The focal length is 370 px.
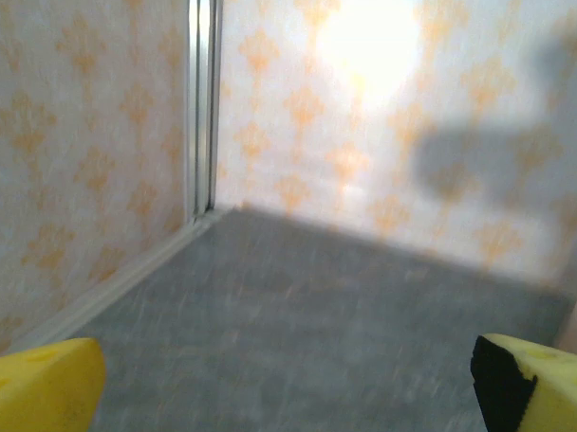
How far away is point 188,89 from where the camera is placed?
0.512 m

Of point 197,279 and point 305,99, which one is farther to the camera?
point 305,99

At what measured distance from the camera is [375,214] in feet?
1.752

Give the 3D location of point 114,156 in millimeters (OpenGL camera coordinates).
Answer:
(-199, 68, -420)

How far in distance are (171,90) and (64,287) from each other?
0.273m

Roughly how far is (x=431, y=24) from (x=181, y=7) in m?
0.302

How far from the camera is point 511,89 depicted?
0.424 meters

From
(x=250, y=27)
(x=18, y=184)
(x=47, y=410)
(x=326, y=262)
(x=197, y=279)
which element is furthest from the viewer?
(x=250, y=27)

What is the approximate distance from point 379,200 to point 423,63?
181 millimetres

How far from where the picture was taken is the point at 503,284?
1.528ft

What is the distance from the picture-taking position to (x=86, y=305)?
354mm

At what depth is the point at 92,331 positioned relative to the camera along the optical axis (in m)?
0.318

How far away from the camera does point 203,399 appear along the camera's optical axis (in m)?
0.274

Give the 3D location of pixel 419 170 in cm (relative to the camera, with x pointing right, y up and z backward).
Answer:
(17.1, 6.0, -49.0)

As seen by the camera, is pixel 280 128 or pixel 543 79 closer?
pixel 543 79

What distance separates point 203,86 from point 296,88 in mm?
130

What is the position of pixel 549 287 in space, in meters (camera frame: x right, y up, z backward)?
(0.331, -0.091, -0.474)

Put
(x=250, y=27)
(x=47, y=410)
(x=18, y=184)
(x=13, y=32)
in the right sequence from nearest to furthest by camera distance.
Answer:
(x=47, y=410), (x=13, y=32), (x=18, y=184), (x=250, y=27)

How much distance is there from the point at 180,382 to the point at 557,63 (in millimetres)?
485

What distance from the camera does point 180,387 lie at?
281mm

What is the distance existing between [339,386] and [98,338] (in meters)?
0.206

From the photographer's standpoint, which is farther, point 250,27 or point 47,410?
point 250,27

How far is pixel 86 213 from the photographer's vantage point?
401 millimetres
